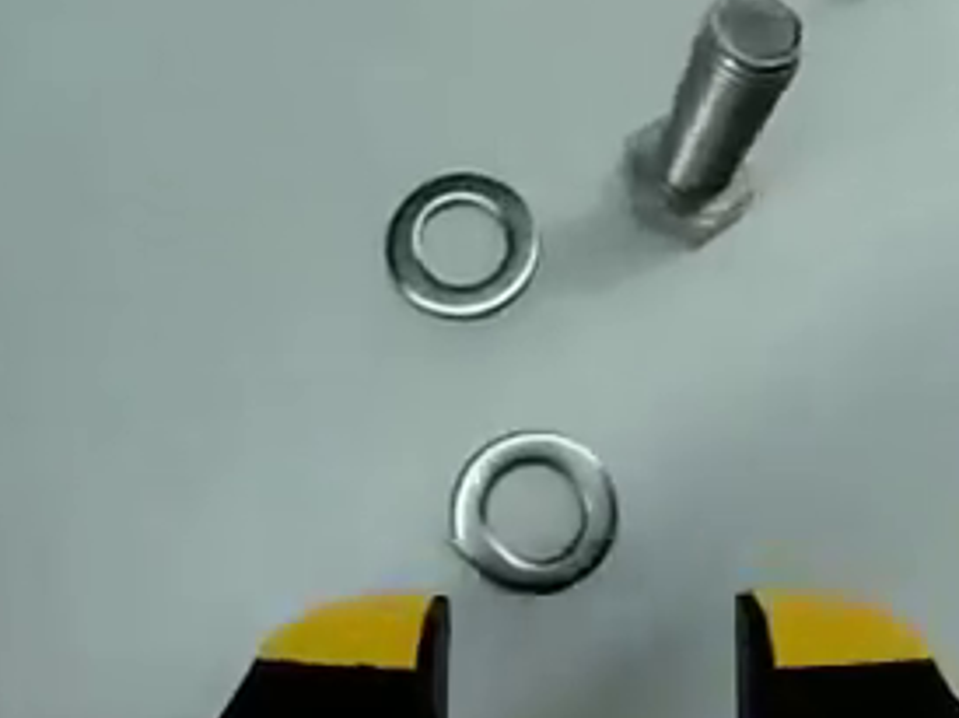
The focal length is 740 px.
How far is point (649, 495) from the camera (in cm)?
15.9
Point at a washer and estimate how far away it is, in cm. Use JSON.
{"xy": [439, 295], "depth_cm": 16.9}
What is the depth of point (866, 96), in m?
0.198
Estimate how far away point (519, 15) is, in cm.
19.6
